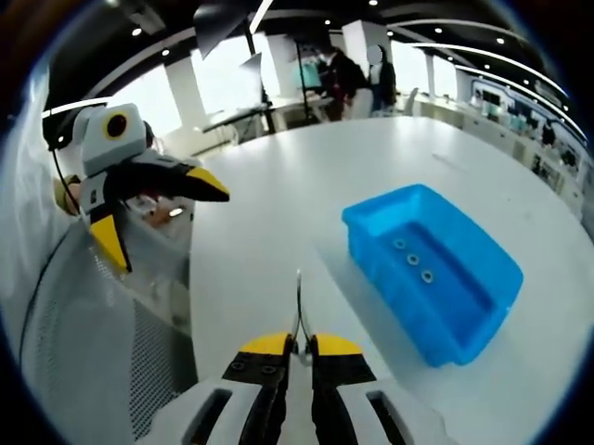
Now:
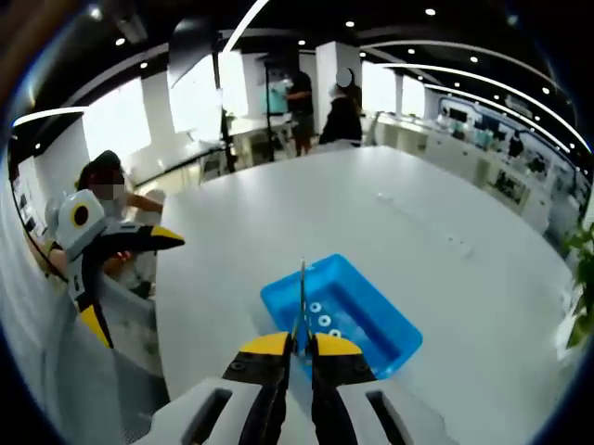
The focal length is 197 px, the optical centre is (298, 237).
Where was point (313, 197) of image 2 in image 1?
[368, 150]
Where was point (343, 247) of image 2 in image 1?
hidden
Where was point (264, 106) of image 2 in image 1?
[298, 81]
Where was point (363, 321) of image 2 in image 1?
[453, 264]
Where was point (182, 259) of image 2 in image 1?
[224, 205]
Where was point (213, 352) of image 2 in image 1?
[264, 307]
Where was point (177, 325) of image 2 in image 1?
[215, 276]
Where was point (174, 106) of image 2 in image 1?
[202, 89]
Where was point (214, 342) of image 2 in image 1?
[267, 293]
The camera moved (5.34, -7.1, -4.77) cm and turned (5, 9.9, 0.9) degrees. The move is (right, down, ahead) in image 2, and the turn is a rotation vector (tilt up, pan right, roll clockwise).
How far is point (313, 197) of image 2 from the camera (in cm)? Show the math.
Same point in image 1: (368, 150)
Lens distortion: too large to triangulate
Depth ≈ 51.6 cm
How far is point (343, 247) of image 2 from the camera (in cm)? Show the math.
Same point in image 1: hidden, so can't triangulate
Depth ≈ 36.3 cm
